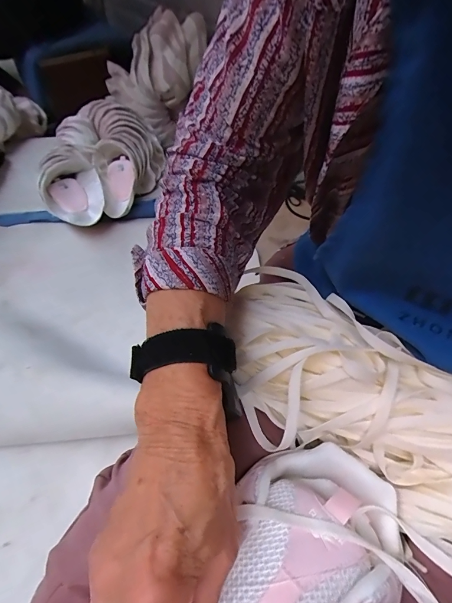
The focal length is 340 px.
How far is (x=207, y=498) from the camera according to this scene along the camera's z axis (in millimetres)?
162

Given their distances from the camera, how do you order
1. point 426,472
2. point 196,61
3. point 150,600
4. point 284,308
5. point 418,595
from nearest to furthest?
point 150,600 < point 418,595 < point 426,472 < point 284,308 < point 196,61

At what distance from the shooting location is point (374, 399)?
0.23 metres

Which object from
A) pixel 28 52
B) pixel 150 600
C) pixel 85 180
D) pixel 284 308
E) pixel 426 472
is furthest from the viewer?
pixel 28 52

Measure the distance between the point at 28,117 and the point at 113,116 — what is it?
488mm

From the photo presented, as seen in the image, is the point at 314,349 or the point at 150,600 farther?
the point at 314,349

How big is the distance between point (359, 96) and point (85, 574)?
14.68 inches

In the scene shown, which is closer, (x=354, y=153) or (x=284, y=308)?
(x=354, y=153)

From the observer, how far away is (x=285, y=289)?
1.032 ft

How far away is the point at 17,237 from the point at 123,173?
1.256 feet

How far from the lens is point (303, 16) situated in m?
0.17

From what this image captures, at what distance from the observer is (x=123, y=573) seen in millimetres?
142

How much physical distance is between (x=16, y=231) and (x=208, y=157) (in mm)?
1030

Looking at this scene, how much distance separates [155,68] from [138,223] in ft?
1.69

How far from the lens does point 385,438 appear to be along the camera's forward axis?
230mm

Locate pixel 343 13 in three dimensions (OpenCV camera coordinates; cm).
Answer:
(5.8, -14.3, 16.7)

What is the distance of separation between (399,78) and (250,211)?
13.5 cm

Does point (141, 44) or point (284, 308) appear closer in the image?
point (284, 308)

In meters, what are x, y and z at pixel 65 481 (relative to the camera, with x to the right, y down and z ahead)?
(-0.274, 0.307, 0.572)

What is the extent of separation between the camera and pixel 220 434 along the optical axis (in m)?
0.18

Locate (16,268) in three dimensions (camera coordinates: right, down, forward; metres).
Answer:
(-0.577, -0.090, 0.926)

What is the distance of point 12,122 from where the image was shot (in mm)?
1230

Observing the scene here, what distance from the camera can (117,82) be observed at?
1169mm
